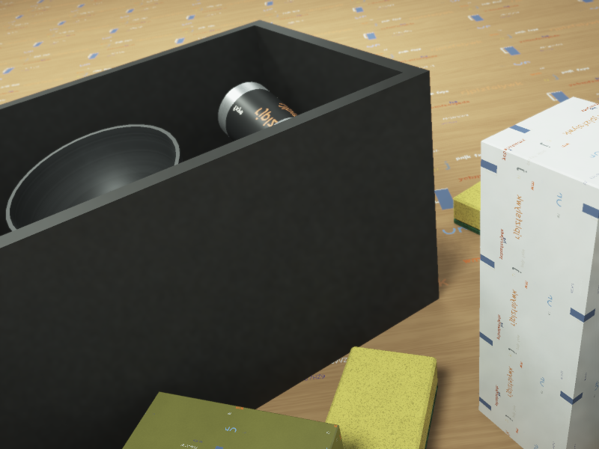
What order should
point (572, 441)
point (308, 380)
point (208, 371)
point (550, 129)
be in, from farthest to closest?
point (308, 380), point (208, 371), point (572, 441), point (550, 129)

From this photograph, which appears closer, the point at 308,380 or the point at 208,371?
the point at 208,371

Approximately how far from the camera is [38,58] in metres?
1.522

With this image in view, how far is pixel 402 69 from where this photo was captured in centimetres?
44.3

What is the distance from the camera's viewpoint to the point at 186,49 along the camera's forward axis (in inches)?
23.03

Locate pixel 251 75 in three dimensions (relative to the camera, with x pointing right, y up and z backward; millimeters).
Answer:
(-51, 158, -634)

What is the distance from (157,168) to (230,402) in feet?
0.676

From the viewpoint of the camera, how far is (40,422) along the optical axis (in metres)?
0.378

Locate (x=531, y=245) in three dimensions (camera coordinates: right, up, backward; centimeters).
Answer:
(12.6, -1.2, -32.2)

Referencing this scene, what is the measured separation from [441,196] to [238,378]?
35.3 centimetres

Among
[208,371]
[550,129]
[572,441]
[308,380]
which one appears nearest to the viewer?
[550,129]

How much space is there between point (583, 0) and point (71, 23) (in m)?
1.411

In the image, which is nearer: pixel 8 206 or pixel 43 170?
pixel 8 206

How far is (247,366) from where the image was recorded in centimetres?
45.6

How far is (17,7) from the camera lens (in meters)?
2.197

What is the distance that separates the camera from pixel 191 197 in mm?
370

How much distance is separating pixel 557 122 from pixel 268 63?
36.2cm

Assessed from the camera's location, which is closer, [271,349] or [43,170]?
[271,349]

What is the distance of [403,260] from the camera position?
0.503 meters

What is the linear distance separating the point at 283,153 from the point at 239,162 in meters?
0.032

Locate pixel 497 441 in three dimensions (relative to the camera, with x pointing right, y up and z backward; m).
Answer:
(0.140, -0.154, -0.422)

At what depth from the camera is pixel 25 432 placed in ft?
1.231

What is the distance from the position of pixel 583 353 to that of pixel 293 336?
8.47 inches
